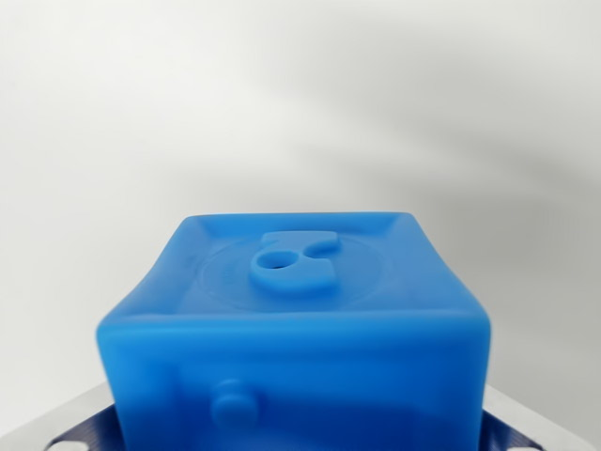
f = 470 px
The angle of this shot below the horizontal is 74°.
